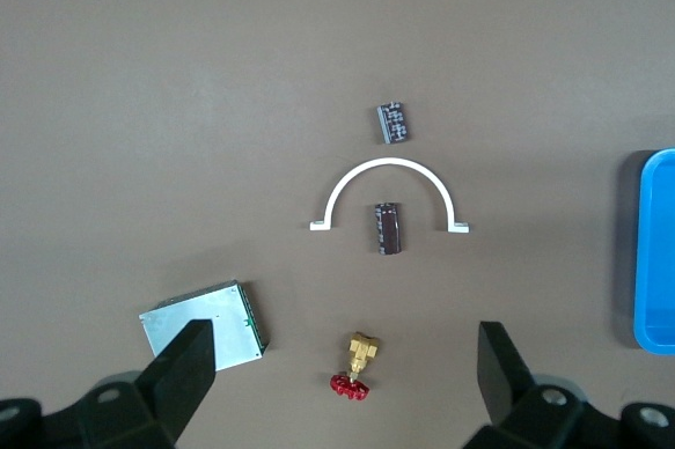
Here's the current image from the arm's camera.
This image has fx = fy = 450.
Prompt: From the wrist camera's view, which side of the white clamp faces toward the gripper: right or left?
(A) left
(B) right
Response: (B)

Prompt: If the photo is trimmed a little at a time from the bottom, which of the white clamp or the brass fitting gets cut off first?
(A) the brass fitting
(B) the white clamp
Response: (A)

